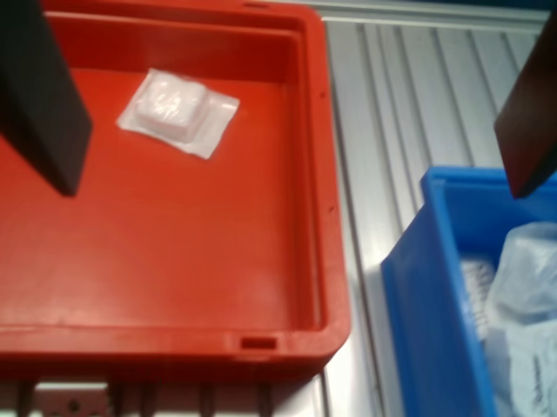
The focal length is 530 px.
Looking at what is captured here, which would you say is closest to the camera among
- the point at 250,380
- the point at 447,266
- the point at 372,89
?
the point at 447,266

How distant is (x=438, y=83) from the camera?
21.07 inches

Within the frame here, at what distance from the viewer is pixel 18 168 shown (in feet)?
1.416

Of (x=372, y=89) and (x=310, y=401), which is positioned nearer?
(x=310, y=401)

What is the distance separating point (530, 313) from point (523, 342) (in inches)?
1.42

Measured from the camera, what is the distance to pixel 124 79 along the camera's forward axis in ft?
1.599

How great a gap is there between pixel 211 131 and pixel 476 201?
233 mm

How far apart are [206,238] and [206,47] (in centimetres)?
17.3

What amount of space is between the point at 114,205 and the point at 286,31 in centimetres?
20.7

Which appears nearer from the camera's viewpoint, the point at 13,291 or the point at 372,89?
the point at 13,291

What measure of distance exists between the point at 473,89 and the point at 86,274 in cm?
40.4

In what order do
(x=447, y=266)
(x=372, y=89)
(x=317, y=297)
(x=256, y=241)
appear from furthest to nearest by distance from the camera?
(x=372, y=89)
(x=256, y=241)
(x=317, y=297)
(x=447, y=266)

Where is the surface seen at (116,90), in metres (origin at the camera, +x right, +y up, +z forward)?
(-0.146, 0.101, 0.480)

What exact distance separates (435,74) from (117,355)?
410 millimetres

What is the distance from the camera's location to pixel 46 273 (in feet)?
1.286

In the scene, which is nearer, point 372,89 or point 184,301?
point 184,301

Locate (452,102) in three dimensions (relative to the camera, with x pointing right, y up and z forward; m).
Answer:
(0.170, 0.099, 0.525)

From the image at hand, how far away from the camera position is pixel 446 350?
1.016 ft

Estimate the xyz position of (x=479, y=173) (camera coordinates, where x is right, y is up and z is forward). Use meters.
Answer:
(0.122, 0.018, 0.327)

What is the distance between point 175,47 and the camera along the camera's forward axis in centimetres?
46.9

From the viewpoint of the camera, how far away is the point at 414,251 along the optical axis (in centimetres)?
36.0

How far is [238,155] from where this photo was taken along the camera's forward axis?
0.463 metres

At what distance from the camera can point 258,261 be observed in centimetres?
41.6
